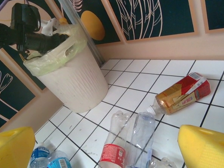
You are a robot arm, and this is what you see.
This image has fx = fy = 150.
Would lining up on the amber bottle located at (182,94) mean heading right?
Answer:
yes
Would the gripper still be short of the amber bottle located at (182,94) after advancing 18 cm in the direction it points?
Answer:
yes
